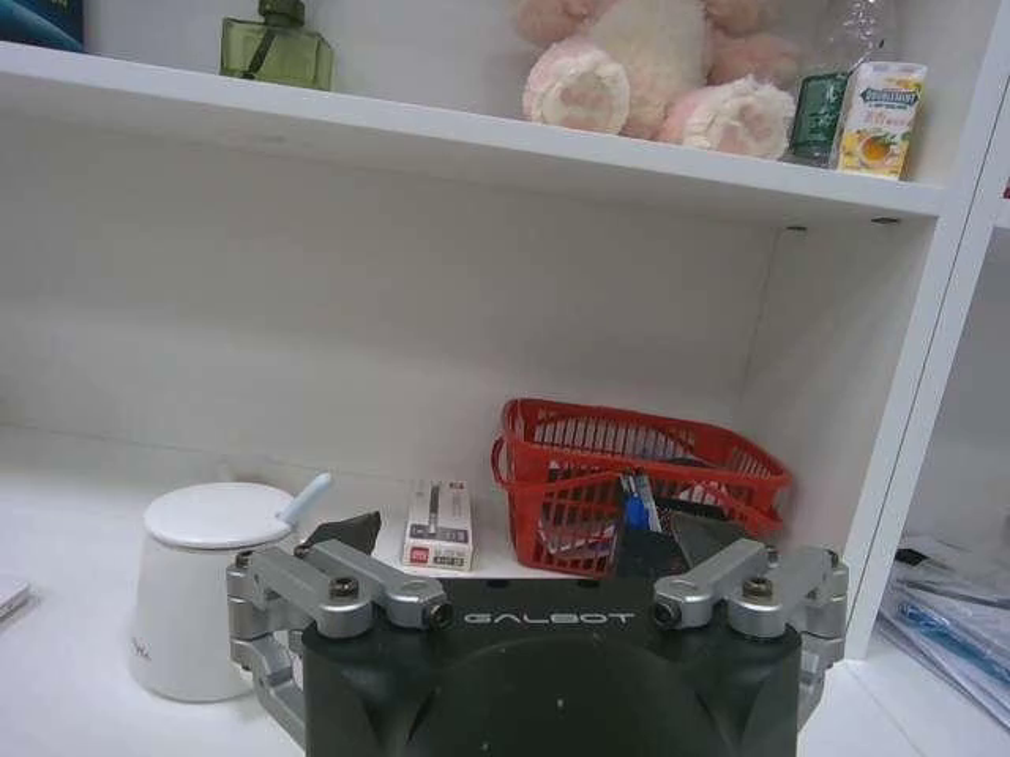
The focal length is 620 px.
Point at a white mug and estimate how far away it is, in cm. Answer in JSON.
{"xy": [198, 527], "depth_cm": 32.5}
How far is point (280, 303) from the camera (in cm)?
64.5
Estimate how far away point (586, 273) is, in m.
0.64
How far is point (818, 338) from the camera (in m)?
0.53
